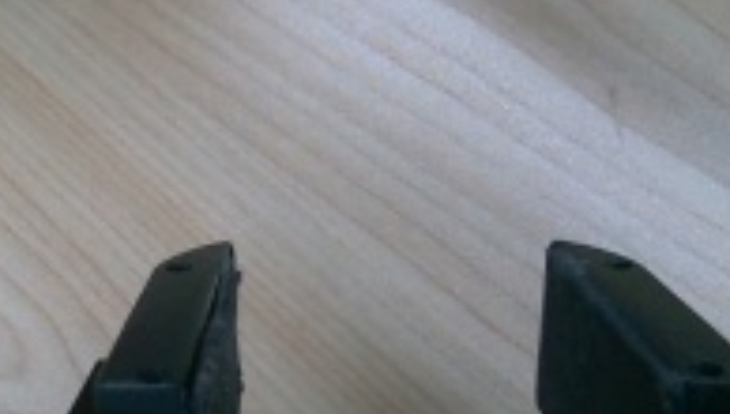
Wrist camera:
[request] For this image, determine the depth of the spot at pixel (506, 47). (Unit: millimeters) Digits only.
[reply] 155
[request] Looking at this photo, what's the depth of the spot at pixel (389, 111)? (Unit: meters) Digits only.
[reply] 0.151
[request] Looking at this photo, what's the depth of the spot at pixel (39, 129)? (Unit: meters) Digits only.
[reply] 0.149
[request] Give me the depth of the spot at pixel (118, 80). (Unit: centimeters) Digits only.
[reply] 15.2
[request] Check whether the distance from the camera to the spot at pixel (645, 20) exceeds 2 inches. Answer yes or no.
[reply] yes
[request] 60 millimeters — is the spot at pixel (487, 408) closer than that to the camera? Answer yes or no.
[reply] no
